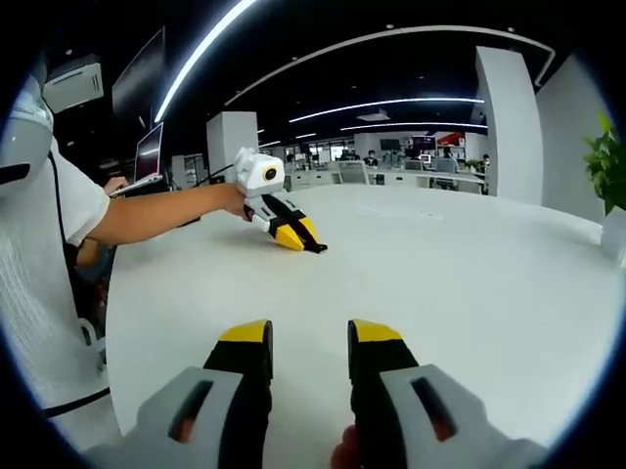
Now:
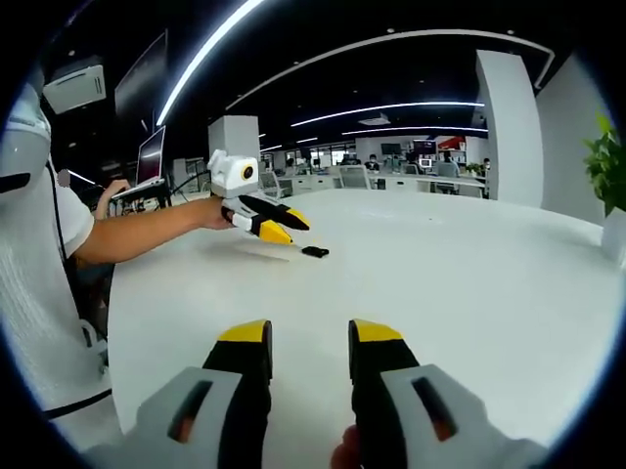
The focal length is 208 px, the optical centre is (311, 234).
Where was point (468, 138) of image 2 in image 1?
[467, 134]
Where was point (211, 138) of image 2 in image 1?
[210, 134]
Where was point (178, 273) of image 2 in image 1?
[177, 270]
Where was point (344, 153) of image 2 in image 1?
[343, 149]
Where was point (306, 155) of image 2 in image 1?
[305, 151]
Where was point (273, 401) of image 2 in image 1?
[273, 400]
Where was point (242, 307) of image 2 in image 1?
[241, 305]
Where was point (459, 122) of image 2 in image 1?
[458, 118]
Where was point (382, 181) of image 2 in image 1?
[381, 176]
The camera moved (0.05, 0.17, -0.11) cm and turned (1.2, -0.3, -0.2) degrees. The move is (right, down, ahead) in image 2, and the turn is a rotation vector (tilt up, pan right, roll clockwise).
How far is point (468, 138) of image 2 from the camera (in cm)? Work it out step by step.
Same point in image 1: (467, 134)
Lens distortion: too large to triangulate
Depth ≈ 407.6 cm
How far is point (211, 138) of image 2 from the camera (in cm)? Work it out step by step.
Same point in image 1: (210, 134)
Lens distortion: too large to triangulate
Depth ≈ 458.1 cm
